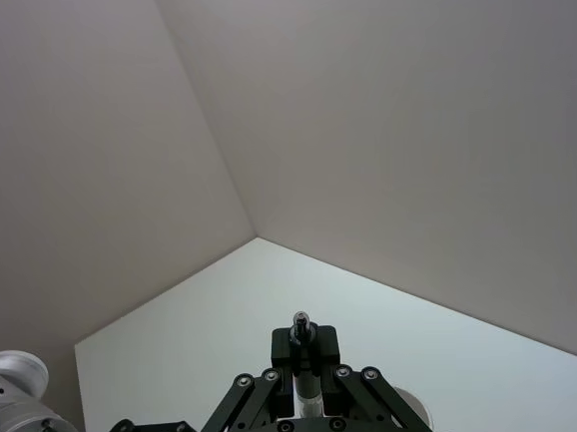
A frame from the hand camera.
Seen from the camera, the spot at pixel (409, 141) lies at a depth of 18.5 inches.
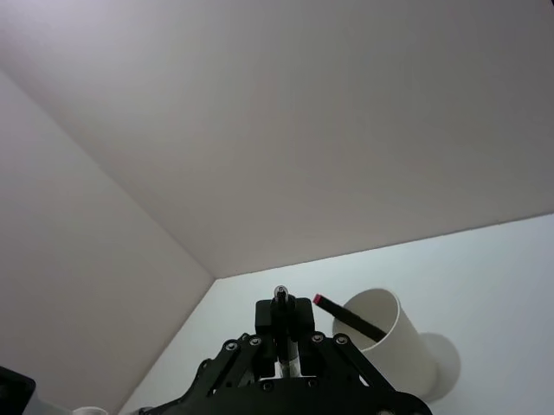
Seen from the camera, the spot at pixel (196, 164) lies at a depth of 29.3 inches.
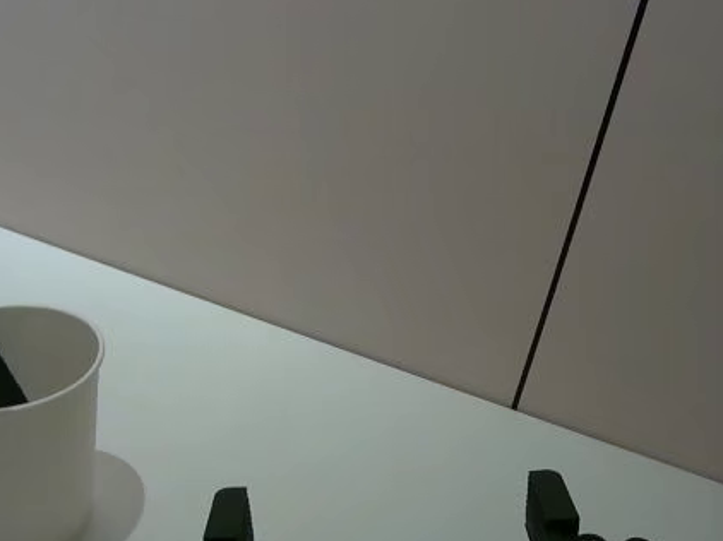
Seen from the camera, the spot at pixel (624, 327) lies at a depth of 18.2 inches.
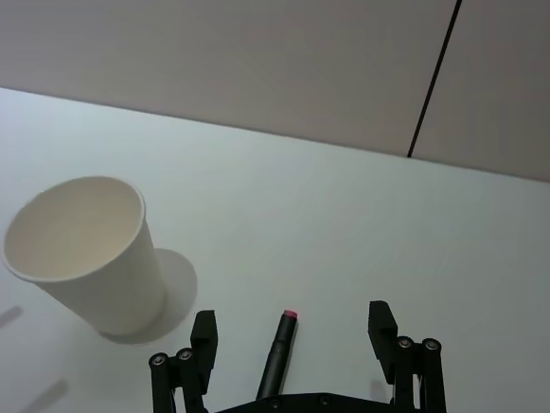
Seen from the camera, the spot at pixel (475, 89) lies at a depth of 14.4 inches.
